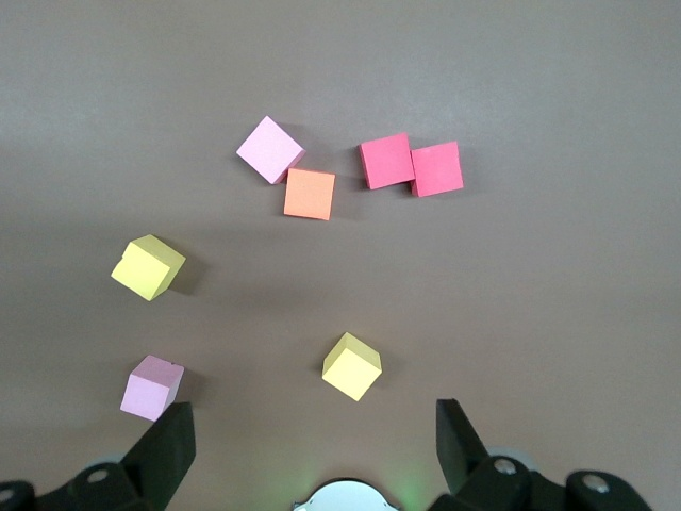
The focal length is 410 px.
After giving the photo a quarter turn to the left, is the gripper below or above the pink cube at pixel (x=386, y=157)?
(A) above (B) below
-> B
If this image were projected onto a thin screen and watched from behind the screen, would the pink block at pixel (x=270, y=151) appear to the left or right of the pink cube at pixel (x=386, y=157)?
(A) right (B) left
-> A
